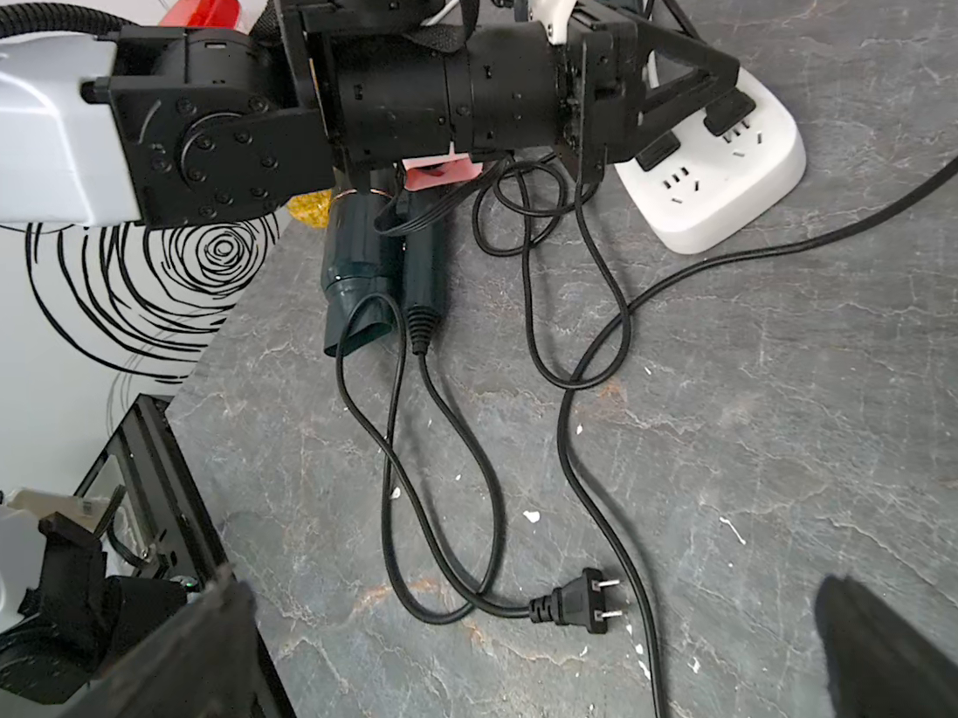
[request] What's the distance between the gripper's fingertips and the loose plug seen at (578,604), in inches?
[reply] 8.8 in.
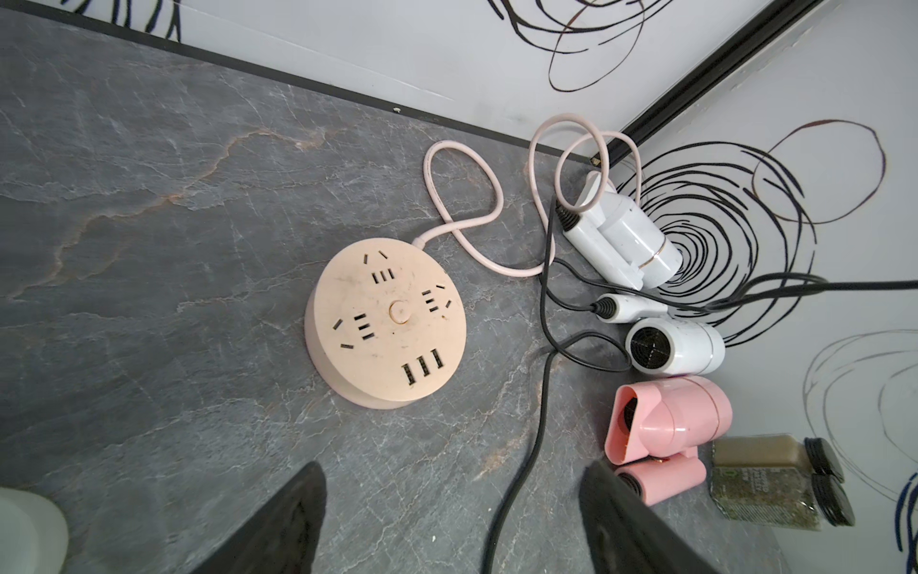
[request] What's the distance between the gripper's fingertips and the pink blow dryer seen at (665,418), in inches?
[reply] 11.1 in.
